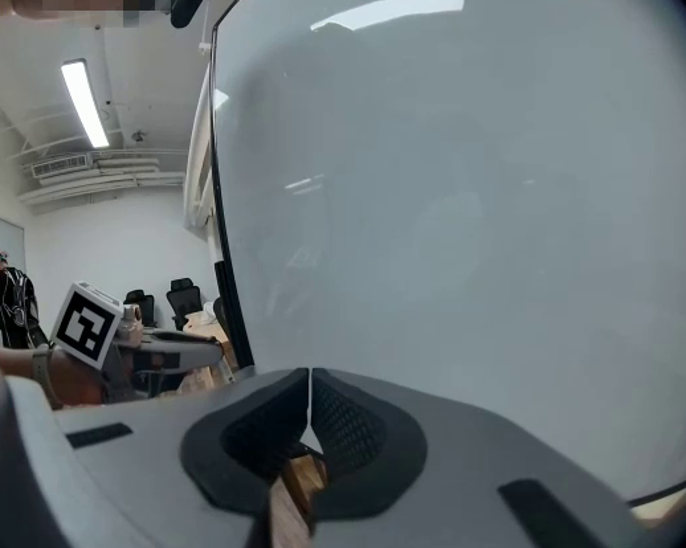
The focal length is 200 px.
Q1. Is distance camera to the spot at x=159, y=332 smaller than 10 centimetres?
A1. no

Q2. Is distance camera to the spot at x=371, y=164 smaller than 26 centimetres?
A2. yes

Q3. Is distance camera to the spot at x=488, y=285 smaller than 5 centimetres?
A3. no

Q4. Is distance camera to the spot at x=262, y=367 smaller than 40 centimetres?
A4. yes

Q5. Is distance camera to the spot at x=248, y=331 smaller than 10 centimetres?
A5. no

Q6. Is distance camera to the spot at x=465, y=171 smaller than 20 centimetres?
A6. yes

